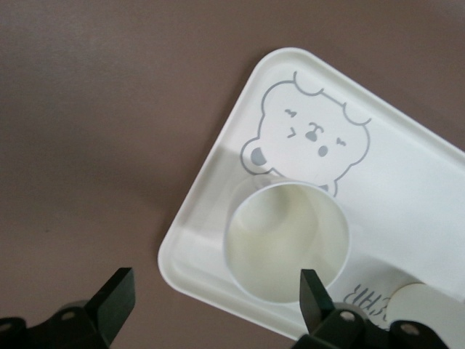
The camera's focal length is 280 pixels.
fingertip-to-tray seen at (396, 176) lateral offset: 15.5 centimetres to the right
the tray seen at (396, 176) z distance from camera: 25.1 centimetres
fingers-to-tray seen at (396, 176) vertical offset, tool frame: 5.6 centimetres up
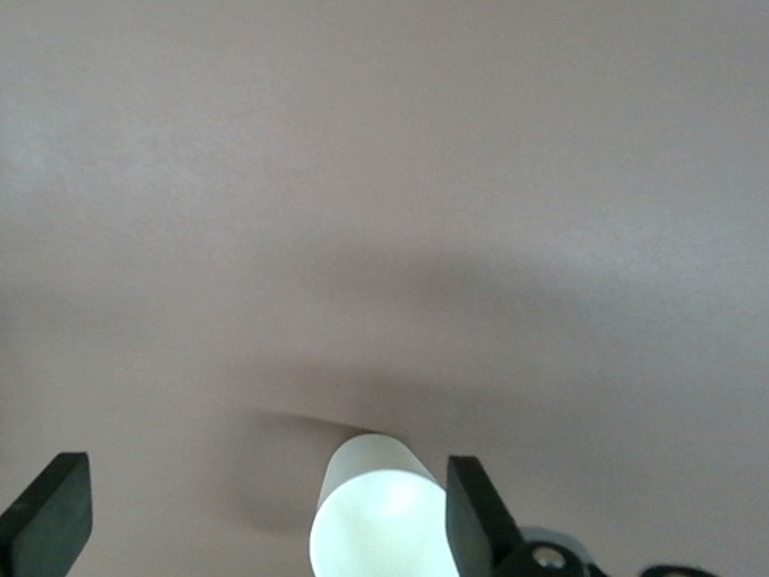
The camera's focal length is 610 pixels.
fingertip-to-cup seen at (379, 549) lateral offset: 4.7 centimetres to the right
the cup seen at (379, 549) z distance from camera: 30.4 centimetres
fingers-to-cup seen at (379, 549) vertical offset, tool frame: 9.6 centimetres down
